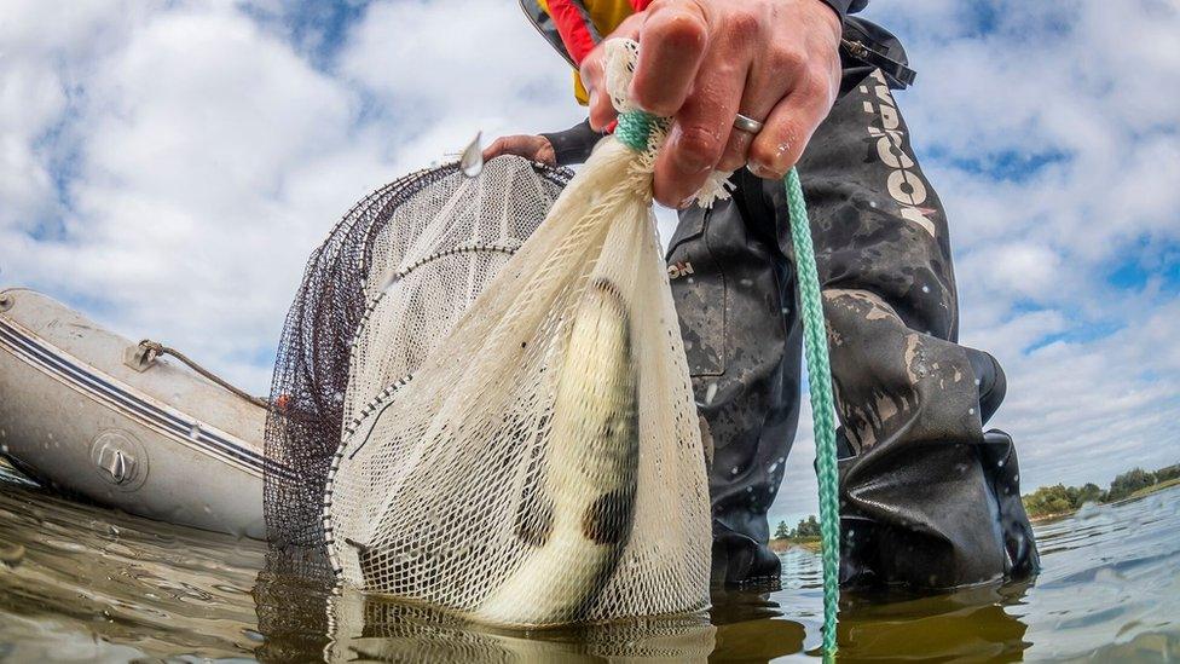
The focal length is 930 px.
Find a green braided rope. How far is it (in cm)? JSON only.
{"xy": [817, 362], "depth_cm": 75.5}
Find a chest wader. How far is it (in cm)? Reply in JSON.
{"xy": [874, 356], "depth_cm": 113.8}
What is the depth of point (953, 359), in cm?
110.2
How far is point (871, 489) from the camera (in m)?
1.12
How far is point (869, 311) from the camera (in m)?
1.16
